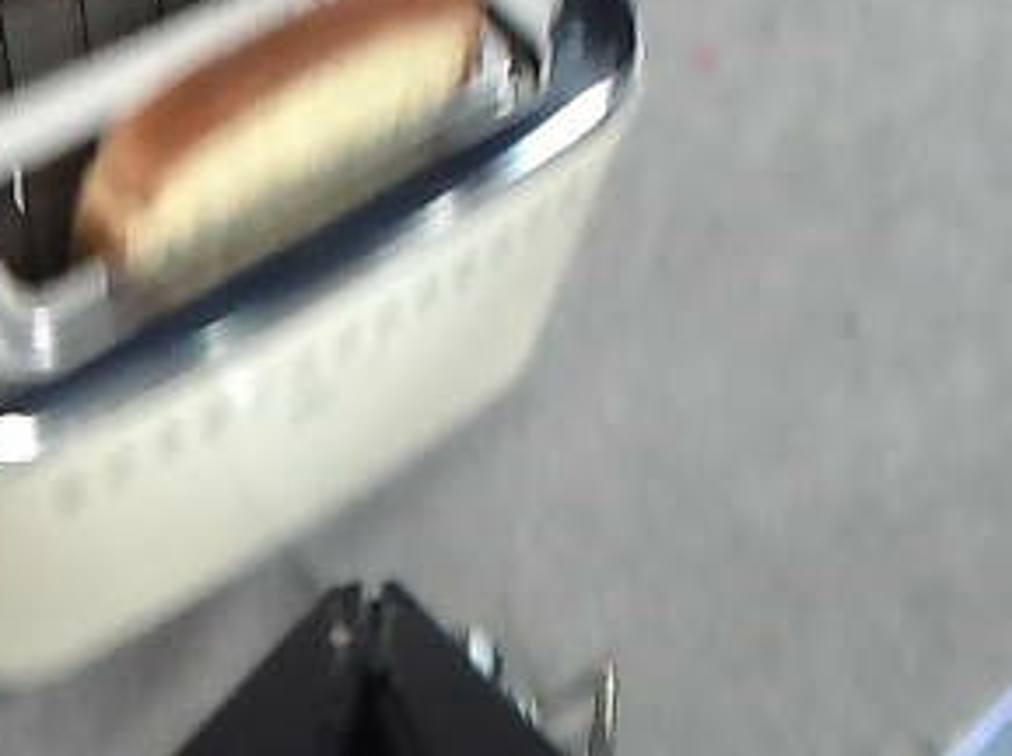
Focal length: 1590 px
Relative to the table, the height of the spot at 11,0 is 17 cm.
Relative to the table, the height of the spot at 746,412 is 0 cm.
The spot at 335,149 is 19 cm above the table.
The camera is 50 cm above the table.
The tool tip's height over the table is 38 cm.
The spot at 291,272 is 18 cm above the table.
